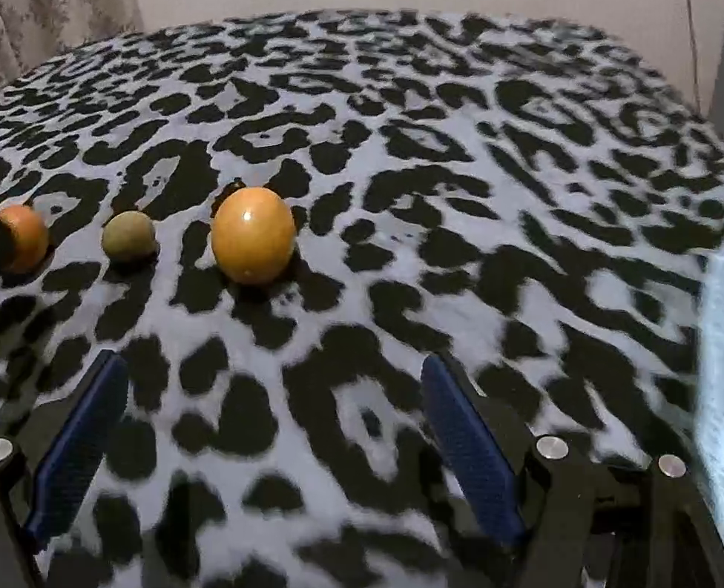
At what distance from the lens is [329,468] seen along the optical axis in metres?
0.15

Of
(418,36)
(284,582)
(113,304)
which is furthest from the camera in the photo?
(418,36)

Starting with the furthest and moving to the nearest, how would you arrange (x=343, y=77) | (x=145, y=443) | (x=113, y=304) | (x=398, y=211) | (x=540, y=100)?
(x=343, y=77) → (x=540, y=100) → (x=398, y=211) → (x=113, y=304) → (x=145, y=443)

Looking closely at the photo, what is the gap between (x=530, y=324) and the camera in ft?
0.61

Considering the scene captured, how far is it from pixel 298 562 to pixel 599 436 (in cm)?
11.6

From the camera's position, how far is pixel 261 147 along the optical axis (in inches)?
10.22

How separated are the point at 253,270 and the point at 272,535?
0.349 feet

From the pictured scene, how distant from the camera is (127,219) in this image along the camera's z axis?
199mm

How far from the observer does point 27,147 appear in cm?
27.8

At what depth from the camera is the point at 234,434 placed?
0.516 ft

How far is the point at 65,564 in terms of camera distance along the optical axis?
4.61 inches

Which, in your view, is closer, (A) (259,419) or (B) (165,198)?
(A) (259,419)

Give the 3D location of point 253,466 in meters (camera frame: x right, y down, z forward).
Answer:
(-0.036, 0.062, 0.150)

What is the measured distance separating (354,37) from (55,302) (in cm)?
34.3

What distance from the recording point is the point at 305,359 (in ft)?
0.58

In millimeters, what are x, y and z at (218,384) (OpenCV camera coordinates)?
(-55, 36, 170)

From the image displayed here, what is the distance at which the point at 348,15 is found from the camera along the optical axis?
40.8cm

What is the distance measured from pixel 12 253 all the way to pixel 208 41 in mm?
332

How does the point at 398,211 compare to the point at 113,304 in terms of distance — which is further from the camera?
the point at 398,211

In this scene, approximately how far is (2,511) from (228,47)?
42.5cm

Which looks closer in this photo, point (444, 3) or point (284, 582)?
point (284, 582)

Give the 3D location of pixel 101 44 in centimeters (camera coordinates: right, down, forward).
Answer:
(-29.8, -29.2, 41.3)
